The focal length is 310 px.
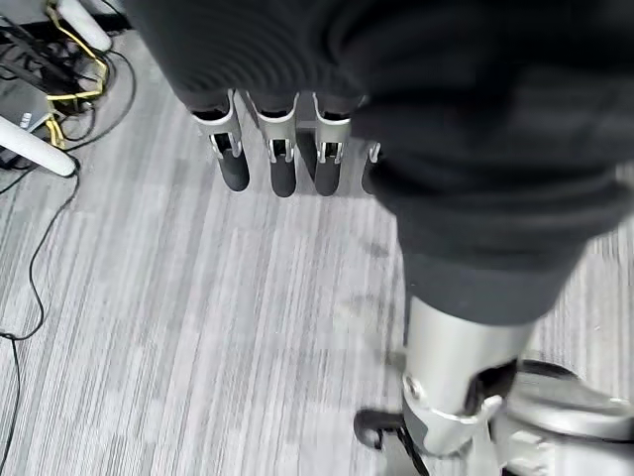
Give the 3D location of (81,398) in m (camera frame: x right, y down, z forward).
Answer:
(-0.589, 0.343, 0.757)

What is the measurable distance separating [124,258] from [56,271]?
0.21 meters

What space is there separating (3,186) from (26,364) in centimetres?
56.2

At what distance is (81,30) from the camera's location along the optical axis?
91.4cm

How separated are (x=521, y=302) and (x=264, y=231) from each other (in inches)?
27.76

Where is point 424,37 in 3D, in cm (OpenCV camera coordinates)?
(1.5, -3.3, 4.6)

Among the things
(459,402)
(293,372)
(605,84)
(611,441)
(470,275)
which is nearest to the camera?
(605,84)

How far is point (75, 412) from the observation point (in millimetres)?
753

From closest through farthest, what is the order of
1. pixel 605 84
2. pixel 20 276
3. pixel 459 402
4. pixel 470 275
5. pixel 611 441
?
pixel 605 84 → pixel 470 275 → pixel 459 402 → pixel 611 441 → pixel 20 276

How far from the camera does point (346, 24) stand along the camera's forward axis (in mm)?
48

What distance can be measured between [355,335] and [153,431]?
20.13 inches

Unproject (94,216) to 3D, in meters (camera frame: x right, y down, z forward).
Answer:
(-0.633, -0.112, 0.860)

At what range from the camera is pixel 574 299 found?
23.66 inches

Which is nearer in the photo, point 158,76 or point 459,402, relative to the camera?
point 459,402

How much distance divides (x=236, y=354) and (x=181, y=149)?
569mm

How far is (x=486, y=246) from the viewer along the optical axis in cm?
6.9

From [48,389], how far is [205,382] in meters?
0.43

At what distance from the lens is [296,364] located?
671mm

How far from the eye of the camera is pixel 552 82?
0.150 feet

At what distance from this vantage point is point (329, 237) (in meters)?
0.72

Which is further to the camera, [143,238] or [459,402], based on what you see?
[143,238]

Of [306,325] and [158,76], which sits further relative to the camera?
[158,76]

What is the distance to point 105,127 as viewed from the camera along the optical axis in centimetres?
92.5
